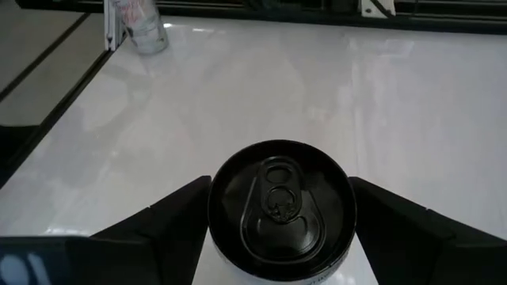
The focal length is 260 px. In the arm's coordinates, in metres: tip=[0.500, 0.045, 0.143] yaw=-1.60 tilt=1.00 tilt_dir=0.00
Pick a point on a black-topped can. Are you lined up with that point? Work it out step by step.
Black-topped can: at (282, 201)
Where the gripper would land, going straight down: (281, 187)
Gap right in the image ≈ -0.001 m
Gap up in the image ≈ -0.012 m
Image right, in the arm's axes = (cos(yaw), sin(yaw)) = (cos(-1.60), sin(-1.60)) = (-0.029, -1.000)
Image up, in the arm's axes = (-sin(yaw), cos(yaw)) = (1.000, -0.029)
Move = gap right * image right + gap up * image up = -0.001 * (-0.029, -1.000) + (-0.012) * (1.000, -0.029) = (-0.012, 0.001) m
New position = tip + move = (0.500, 0.045) + (-0.012, 0.001) = (0.488, 0.046) m
Length of the move = sqrt((-0.012)^2 + 0.001^2) = 0.012 m
Lined up (within 0.02 m)? 0.012 < 0.02, so yes
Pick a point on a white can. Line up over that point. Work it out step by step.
White can: at (138, 11)
Where the gripper would land, going straight down: (281, 187)
Gap right in the image ≈ -0.193 m
Gap up in the image ≈ 0.335 m
Image right, in the arm's axes = (cos(yaw), sin(yaw)) = (cos(-1.60), sin(-1.60)) = (-0.029, -1.000)
Image up, in the arm's axes = (-sin(yaw), cos(yaw)) = (1.000, -0.029)
Move = gap right * image right + gap up * image up = -0.193 * (-0.029, -1.000) + 0.335 * (1.000, -0.029) = (0.341, 0.183) m
New position = tip + move = (0.500, 0.045) + (0.341, 0.183) = (0.841, 0.228) m
Length of the move = sqrt(0.341^2 + 0.183^2) = 0.387 m
Already lined up (within 0.02 m)? 0.387 >= 0.02, so no
